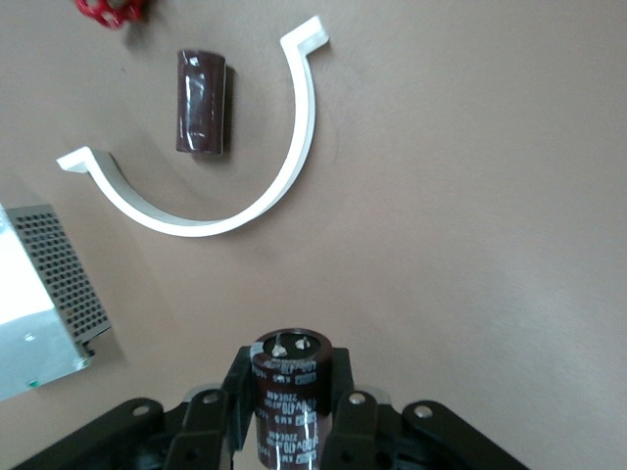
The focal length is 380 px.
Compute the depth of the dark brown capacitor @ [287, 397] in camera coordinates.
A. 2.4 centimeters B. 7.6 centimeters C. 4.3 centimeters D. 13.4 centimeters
D.
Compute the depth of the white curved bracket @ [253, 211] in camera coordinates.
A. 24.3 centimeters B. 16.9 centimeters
A.
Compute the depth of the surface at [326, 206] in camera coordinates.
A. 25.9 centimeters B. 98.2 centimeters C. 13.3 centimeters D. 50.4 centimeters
A.
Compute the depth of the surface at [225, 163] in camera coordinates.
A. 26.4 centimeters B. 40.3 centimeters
A.
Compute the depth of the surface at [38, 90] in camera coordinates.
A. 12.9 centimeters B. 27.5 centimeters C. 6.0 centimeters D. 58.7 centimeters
B.
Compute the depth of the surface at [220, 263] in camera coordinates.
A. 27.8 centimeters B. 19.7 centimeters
A.
